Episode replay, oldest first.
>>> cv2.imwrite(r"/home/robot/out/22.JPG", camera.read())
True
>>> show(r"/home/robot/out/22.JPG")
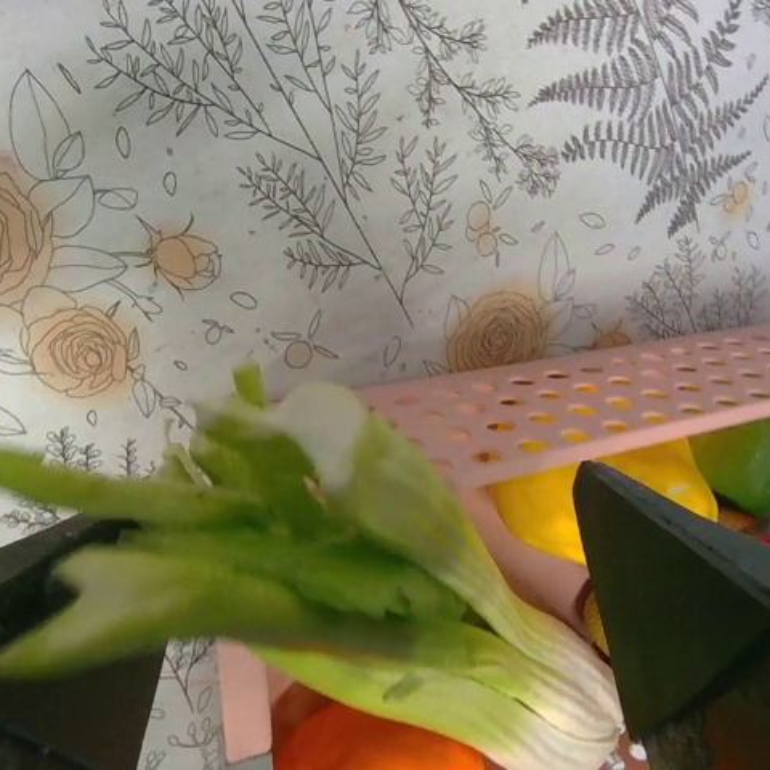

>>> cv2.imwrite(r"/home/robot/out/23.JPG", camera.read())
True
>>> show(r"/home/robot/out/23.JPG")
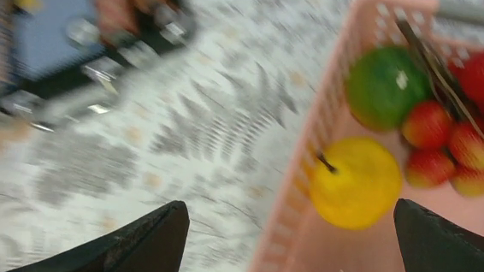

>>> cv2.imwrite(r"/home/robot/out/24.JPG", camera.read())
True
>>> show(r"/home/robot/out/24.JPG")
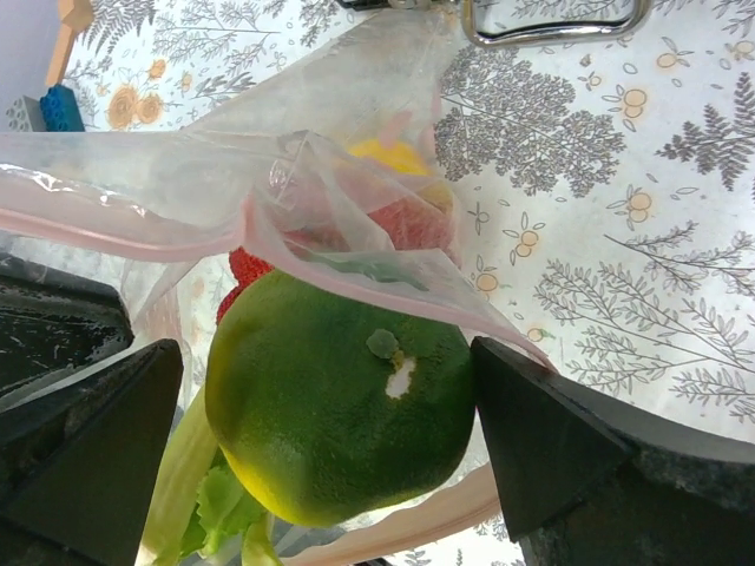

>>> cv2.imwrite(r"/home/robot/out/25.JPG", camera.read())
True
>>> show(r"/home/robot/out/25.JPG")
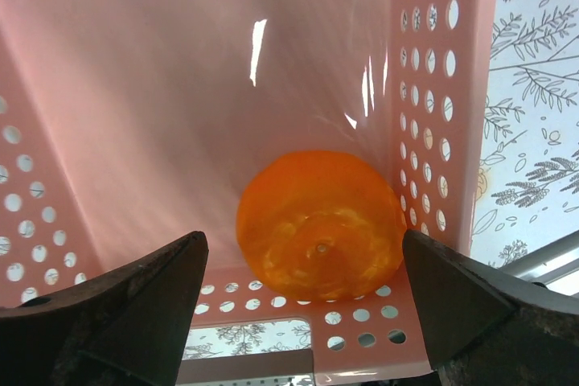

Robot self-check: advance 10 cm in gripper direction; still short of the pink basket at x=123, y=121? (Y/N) N.
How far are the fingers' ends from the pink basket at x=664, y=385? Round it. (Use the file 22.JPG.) 12 cm.
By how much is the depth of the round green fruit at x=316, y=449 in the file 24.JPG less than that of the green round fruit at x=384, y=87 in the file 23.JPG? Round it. 19 cm.
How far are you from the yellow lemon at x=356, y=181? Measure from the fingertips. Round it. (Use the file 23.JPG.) 12 cm.
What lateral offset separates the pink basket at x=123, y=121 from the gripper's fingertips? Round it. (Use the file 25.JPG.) Left: 10 cm.
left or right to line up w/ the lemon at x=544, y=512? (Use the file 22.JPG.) Right.
